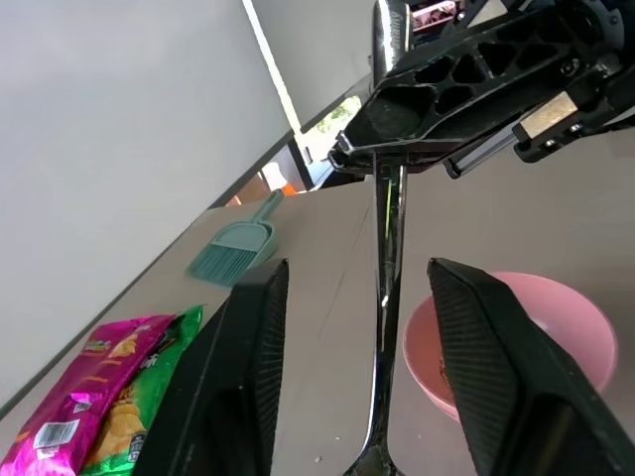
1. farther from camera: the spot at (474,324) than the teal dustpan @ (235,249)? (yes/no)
no
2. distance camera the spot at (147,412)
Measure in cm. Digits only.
36.0
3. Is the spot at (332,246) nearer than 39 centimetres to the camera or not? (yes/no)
no
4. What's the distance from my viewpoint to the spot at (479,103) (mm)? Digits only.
95
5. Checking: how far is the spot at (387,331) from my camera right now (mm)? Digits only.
100
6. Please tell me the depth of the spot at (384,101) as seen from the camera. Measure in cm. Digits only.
9.6
